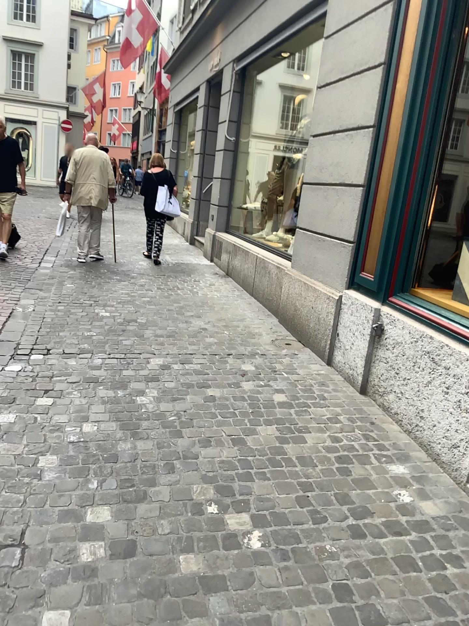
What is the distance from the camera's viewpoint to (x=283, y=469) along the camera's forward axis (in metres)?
2.50

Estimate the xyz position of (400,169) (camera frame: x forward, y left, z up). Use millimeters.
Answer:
(3342, -1074, 883)

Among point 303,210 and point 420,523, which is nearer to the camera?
point 420,523

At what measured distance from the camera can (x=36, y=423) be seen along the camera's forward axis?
2.71 meters

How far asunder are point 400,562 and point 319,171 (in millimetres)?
3255

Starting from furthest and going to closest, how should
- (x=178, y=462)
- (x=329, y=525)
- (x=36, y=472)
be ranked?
(x=178, y=462)
(x=36, y=472)
(x=329, y=525)

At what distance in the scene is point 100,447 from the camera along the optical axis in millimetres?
2537

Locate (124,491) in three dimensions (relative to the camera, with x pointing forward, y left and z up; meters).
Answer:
(2.21, 0.46, -0.79)

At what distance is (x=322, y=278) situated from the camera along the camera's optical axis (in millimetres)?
4332

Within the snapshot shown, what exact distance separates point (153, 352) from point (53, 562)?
86.3 inches

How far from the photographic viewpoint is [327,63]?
437 cm

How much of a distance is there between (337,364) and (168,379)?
1281mm

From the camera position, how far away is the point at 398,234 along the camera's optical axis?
3.38 metres

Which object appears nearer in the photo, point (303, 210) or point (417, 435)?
point (417, 435)

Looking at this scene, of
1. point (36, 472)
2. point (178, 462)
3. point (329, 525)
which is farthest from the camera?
point (178, 462)

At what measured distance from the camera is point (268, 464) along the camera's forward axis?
8.30ft

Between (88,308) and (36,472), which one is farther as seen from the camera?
(88,308)

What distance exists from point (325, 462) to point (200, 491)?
0.69 m

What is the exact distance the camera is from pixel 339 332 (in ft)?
12.8

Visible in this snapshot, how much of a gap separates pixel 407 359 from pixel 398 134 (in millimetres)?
1453

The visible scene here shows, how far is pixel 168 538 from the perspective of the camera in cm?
196

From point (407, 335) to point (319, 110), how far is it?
2.35 meters

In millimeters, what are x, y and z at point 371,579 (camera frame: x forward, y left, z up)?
(1850, -490, -973)
